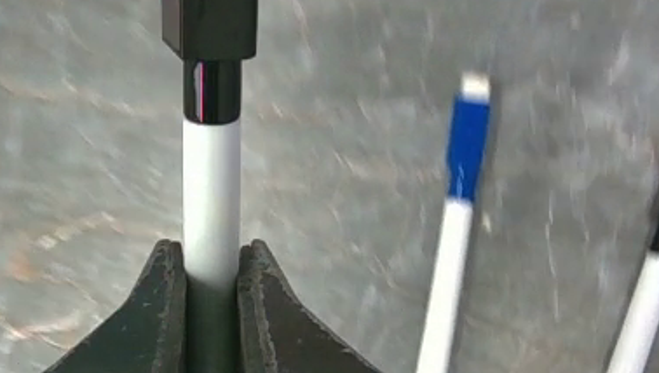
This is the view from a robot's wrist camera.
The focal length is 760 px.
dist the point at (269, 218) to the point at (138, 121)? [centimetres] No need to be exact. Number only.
7
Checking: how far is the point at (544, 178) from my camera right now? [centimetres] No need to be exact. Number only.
26
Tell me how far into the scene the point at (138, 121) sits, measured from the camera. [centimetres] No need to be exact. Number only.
29
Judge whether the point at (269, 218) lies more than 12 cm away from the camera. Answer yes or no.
yes
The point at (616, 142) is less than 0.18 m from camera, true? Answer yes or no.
no
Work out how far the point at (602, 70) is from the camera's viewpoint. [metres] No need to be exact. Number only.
0.26
